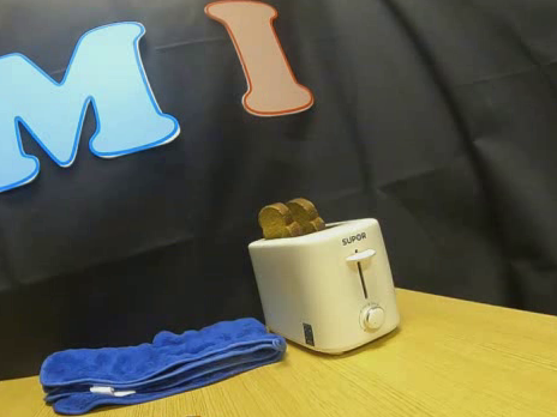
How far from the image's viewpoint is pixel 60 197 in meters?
0.574

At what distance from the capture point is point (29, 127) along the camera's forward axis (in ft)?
1.891

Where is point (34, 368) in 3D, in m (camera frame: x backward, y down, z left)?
(-0.514, 0.318, 0.417)

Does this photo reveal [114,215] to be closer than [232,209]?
Yes

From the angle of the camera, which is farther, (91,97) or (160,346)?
(91,97)

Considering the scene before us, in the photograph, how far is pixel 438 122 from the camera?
0.725 metres

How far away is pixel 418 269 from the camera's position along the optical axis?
72.1 cm

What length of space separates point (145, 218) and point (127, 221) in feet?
0.102

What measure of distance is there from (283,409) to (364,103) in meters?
0.676

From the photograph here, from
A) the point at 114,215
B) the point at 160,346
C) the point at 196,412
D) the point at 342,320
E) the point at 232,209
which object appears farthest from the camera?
the point at 232,209

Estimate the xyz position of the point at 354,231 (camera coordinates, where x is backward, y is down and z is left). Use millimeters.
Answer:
(-439, 28, -89)

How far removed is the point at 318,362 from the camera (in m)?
0.420

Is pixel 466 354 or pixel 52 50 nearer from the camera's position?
pixel 466 354

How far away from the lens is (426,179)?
2.391 feet

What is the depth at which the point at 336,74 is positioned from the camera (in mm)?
791

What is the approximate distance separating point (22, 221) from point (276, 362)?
49.2cm

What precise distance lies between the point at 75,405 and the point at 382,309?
394mm

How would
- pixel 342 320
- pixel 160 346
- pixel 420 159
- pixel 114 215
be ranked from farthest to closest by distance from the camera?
pixel 420 159, pixel 114 215, pixel 160 346, pixel 342 320

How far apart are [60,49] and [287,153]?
51.5 cm

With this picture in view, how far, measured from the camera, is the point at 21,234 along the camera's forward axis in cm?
54.3

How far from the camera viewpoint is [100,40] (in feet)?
2.142

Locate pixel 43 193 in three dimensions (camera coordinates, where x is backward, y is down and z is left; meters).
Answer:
(-0.566, -0.040, 0.395)

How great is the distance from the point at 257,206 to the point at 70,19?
610 millimetres
